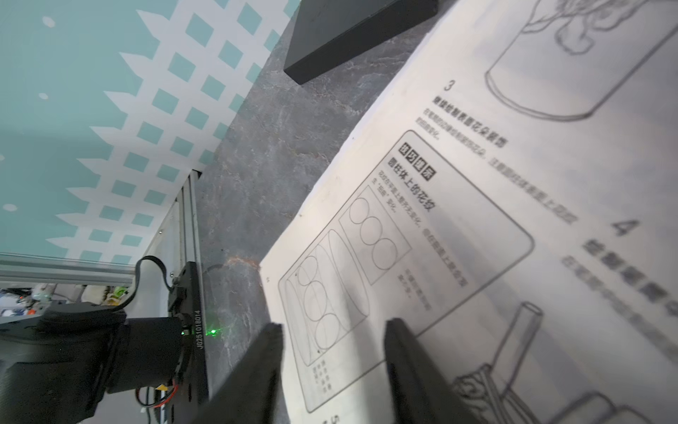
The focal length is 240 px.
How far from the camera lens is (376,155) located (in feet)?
0.503

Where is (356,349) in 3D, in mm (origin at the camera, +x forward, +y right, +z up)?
(133, 13, -75)

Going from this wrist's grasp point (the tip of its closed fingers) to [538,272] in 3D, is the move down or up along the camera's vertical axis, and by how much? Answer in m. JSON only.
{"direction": "up", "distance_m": 0.029}

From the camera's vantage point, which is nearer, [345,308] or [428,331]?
[428,331]

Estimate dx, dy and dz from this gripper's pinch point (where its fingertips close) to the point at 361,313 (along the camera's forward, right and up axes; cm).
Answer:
(4.0, 1.5, -0.6)

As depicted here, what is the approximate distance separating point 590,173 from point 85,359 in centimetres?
33.5

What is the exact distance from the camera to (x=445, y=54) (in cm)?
13.6

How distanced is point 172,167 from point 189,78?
6.32 inches

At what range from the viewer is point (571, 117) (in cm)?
8.7

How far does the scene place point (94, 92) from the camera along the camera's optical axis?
1.133ft

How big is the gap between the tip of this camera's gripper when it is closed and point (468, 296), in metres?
0.057

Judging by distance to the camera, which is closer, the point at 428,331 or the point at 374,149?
the point at 428,331

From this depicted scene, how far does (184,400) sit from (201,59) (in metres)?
0.430

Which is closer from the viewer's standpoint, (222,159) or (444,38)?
(444,38)

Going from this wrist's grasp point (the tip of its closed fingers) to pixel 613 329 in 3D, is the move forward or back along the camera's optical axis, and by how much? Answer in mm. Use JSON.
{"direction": "back", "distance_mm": 25}

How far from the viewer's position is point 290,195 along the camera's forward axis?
232 mm

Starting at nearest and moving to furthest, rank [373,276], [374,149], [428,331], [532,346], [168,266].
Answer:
[532,346]
[428,331]
[373,276]
[374,149]
[168,266]

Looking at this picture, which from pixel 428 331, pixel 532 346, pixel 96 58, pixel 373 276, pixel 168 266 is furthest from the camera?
pixel 168 266

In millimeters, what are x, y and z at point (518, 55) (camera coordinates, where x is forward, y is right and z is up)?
(105, 82, 62)

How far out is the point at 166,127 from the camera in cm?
41.1

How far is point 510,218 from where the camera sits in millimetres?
92

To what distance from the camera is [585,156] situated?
0.266ft

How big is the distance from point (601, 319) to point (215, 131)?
1.683ft

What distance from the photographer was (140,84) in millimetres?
363

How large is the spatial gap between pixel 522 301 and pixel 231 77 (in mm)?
472

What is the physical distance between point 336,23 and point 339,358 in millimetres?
248

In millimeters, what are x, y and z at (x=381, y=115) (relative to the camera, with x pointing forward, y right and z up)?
(164, 33, 59)
